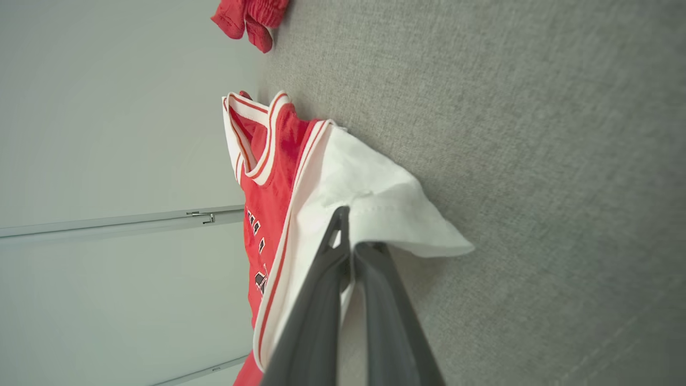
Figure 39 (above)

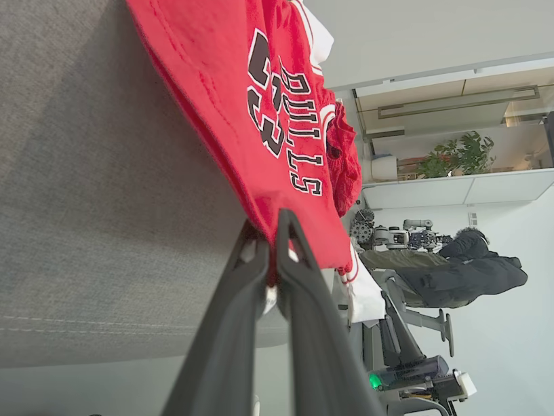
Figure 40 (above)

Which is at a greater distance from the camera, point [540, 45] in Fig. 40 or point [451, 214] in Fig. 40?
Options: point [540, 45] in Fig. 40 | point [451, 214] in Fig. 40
point [451, 214] in Fig. 40
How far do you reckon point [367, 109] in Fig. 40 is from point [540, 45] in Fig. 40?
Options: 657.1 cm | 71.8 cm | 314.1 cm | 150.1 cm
314.1 cm
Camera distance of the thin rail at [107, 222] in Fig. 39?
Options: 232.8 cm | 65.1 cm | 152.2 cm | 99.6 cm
65.1 cm
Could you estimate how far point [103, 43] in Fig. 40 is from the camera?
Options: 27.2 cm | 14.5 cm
14.5 cm
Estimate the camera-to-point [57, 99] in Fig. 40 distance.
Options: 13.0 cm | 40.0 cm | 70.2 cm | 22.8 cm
13.0 cm
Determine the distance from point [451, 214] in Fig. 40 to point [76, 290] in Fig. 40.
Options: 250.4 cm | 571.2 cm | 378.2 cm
378.2 cm
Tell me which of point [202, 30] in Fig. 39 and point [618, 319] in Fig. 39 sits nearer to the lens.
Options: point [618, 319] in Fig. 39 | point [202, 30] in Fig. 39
point [618, 319] in Fig. 39
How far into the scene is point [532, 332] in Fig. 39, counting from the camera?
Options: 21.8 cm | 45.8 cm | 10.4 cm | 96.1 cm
10.4 cm
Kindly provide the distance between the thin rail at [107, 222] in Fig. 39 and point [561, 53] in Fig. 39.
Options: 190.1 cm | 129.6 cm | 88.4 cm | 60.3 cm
88.4 cm
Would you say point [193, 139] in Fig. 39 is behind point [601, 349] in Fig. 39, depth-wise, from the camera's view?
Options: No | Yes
Yes
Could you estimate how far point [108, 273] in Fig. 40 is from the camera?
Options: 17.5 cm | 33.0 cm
17.5 cm
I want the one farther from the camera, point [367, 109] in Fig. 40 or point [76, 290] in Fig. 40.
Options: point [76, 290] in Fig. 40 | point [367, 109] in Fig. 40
point [367, 109] in Fig. 40
